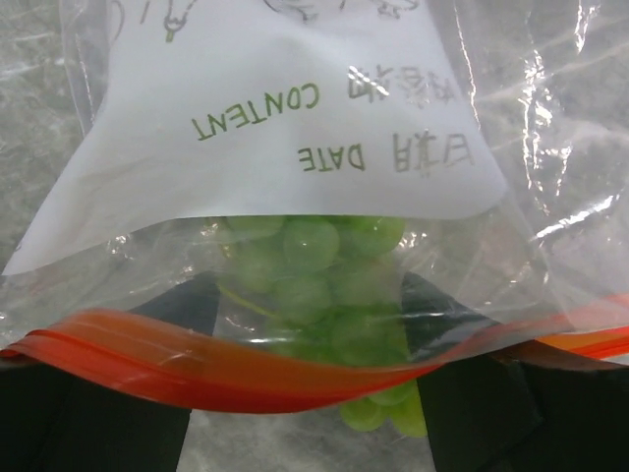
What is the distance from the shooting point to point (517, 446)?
65 mm

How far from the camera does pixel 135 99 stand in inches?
5.09

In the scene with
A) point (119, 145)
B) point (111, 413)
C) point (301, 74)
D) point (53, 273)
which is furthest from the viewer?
point (53, 273)

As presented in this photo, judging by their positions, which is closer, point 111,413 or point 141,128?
point 111,413

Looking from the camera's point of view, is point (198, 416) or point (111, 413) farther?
point (198, 416)

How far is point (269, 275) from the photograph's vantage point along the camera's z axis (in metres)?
0.135

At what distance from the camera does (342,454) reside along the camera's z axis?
16.2 centimetres

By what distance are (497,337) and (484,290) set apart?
8.1 centimetres

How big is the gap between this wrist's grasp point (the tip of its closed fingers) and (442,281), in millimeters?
56

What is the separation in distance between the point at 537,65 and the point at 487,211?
0.062 m

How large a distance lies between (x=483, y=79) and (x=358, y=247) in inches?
3.42

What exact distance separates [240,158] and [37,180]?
98 mm

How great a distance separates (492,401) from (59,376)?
74mm

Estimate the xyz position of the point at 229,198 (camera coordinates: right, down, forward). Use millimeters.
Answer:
(-32, -12, 131)

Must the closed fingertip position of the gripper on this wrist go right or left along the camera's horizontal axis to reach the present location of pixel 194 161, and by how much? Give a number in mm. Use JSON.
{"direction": "left", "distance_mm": 38}

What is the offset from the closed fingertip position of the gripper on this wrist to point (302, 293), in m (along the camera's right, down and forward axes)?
(-0.001, 0.002, -0.018)

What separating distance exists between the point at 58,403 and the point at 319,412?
11.8 cm

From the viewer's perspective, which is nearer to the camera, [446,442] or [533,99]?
[446,442]

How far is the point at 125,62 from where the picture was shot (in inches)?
5.18

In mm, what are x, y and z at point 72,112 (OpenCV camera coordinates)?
(-104, -50, 158)

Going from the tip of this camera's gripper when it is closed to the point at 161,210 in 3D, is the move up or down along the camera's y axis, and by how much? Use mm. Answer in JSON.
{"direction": "up", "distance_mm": 27}

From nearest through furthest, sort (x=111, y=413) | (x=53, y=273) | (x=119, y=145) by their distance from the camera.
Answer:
(x=111, y=413)
(x=119, y=145)
(x=53, y=273)

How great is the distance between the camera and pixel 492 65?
154 mm

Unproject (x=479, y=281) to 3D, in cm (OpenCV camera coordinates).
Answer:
(6.5, 2.0, 15.9)

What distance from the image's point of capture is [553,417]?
5.4 centimetres

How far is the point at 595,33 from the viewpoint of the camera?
15.3 cm

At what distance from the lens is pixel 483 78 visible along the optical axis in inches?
6.07
